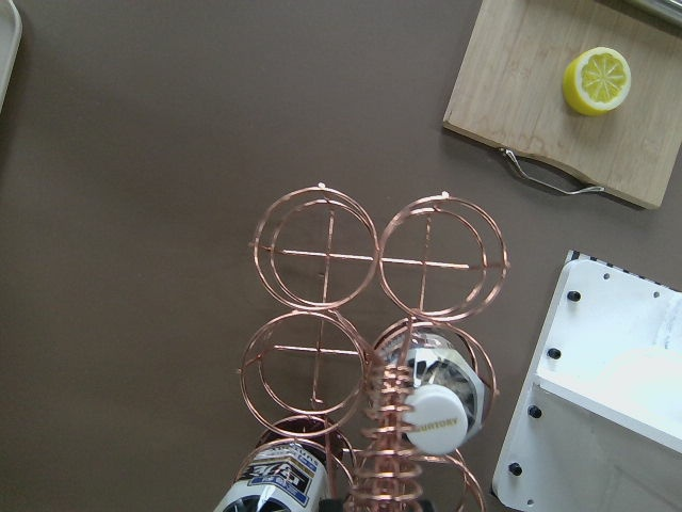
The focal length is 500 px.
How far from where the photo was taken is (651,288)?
0.50 meters

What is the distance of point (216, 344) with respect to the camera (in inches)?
17.74

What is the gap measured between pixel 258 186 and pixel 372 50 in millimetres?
165

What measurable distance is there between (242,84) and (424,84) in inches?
6.67

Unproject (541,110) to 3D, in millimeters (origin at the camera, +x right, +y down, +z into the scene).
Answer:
(190, -141, 469)

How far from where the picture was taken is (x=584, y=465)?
48.8cm

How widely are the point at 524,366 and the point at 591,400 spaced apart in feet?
0.26

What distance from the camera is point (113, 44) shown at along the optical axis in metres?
0.43

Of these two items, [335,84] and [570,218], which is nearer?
[335,84]

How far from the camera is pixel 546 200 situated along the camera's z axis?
0.49 metres

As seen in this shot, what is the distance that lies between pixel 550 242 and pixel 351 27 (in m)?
0.28

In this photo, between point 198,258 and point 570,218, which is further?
point 570,218

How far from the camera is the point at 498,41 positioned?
462 mm

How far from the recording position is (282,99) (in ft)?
1.48

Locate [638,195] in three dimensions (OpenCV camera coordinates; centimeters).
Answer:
(29.3, -6.2, 48.7)

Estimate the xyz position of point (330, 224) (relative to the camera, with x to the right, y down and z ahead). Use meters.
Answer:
(-0.010, -0.032, 0.459)

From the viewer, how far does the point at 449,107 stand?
460mm

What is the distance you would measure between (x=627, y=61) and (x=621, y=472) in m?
0.40

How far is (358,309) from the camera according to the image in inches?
18.39

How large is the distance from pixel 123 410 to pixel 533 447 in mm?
386

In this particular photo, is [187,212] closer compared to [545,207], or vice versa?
[187,212]
